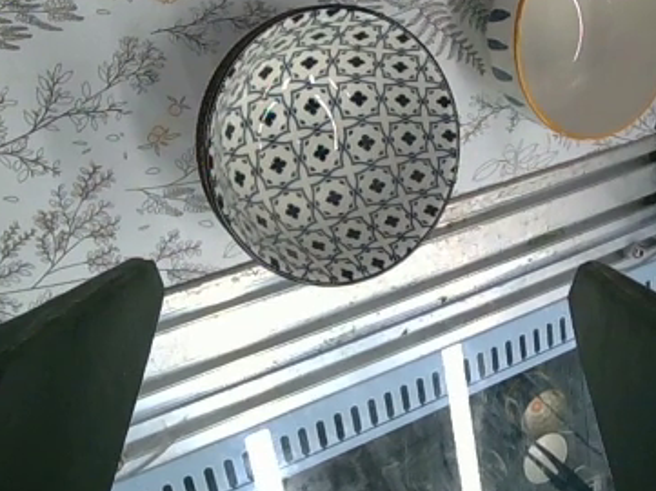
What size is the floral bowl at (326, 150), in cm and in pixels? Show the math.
Physical size: about 11.2 cm
Edge pixels: (327, 6), (327, 284)
Apparent size = 284 - 6 = 278 px
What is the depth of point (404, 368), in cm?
41.8
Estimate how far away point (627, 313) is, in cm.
11.9
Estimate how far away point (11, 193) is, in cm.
30.4
